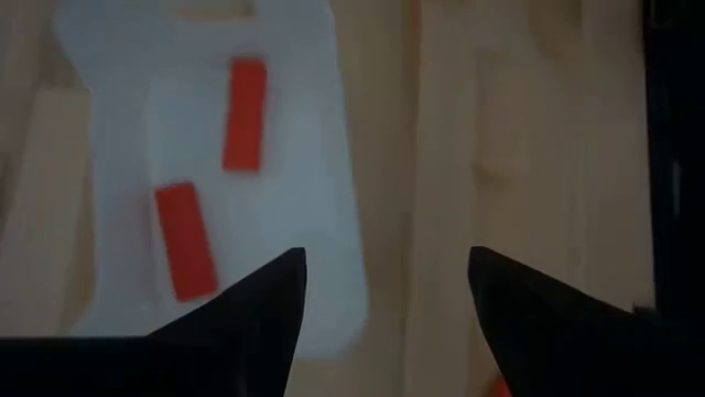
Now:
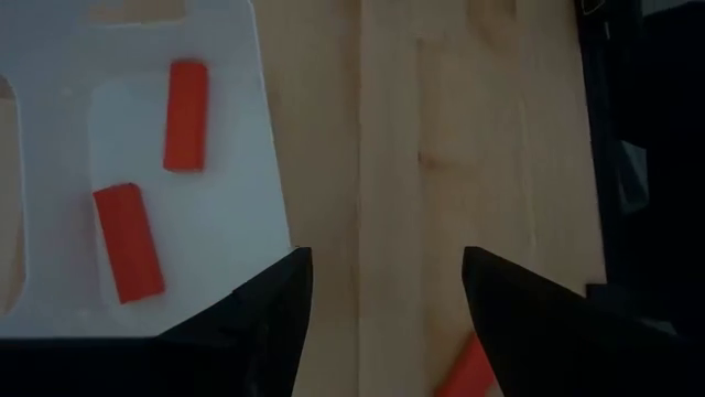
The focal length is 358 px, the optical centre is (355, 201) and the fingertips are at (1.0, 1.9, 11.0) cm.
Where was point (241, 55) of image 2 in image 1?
[315, 56]
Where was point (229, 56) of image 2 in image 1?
[297, 55]
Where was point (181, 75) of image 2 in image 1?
[242, 74]
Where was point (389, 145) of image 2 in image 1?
[444, 153]
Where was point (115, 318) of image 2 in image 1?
[170, 313]
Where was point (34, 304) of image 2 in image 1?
[106, 301]
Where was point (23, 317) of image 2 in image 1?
[98, 312]
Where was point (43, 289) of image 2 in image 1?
[115, 287]
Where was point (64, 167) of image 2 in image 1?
[130, 164]
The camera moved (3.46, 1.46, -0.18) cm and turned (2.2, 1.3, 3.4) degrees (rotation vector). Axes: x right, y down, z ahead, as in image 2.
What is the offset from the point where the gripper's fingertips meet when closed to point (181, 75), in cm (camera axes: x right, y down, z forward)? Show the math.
Match in image 1: (242, 74)
Lens distortion: small
With the camera's turn undone = (242, 74) rotated by (-2.2, -1.3, -3.4) degrees = (228, 95)
Shift in x = 228 - 181 = 47 px
Pixels from centre = 228 - 355 = -127 px
Depth = (focal length * move right - pixels from centre * move ahead) / shift = (358 * 3.46 - (-127) * (-0.18)) / 47 = (1238.68 - 22.86) / 47 = 1215.82 / 47 = 25.9 cm
Right of the camera: about -12.8 cm
Down from the camera: about -9.3 cm
From the fingertips = (right, down, depth) - fingertips = (-12.8, -9.3, 25.9) - (1.0, 1.9, 11.0) = (-13.8, -11.2, 14.9) cm
Between the fingers? no
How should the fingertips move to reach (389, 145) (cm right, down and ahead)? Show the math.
Match in image 1: (444, 153)
Lens distortion: small
With the camera's turn undone = (444, 153) rotated by (-2.2, -1.3, -3.4) degrees = (432, 162)
Shift in x = 432 - 389 = 43 px
Pixels from centre = 432 - 355 = 77 px
Depth = (focal length * move right - pixels from centre * move ahead) / shift = (358 * 3.46 - 77 * (-0.18)) / 43 = (1238.68 - (-13.86)) / 43 = 1252.54 / 43 = 29.1 cm
Right of the camera = (x - centre x) * depth / focal length = (389 - 355) * 29.1 / 358 = 2.8 cm
Down from the camera = (y - centre y) * depth / focal length = (145 - 201) * 29.1 / 358 = -4.6 cm
From the fingertips = (right, down, depth) - fingertips = (2.8, -4.6, 29.1) - (1.0, 1.9, 11.0) = (1.8, -6.5, 18.1) cm
Between the fingers? no
